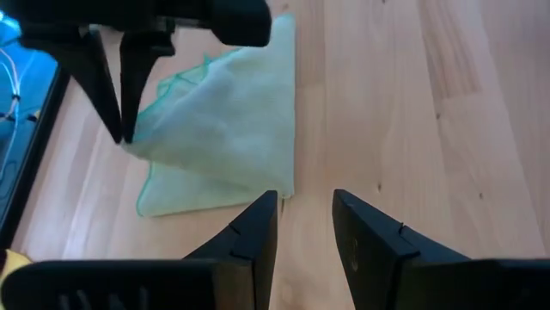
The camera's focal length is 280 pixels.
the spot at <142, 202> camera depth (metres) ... 0.35
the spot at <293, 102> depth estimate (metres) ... 0.30
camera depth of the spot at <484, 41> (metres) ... 0.24
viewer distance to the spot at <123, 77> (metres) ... 0.19
